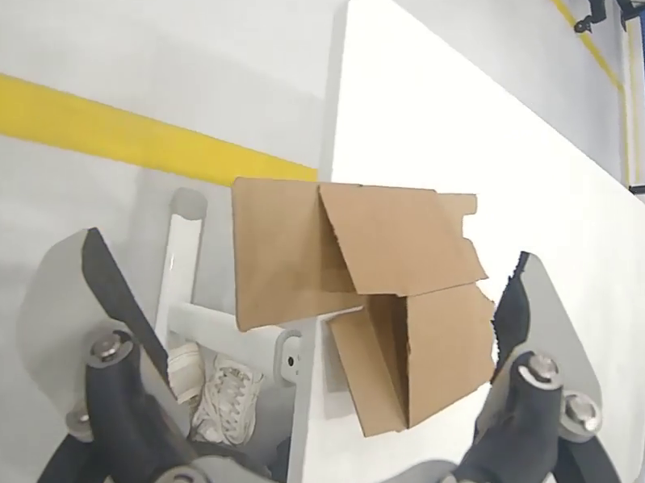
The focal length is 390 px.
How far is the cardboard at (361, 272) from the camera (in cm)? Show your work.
Real size ≈ 13.8 cm
Edges: (358, 417), (363, 186)
Apparent size = √((363 − 358)² + (417 − 186)²) = 231 px
Distance = focal length × real size / apparent size = 390 × 13.8 / 231 = 23.3 cm
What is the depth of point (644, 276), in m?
0.777
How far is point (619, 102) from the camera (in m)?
2.880
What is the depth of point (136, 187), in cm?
73.5
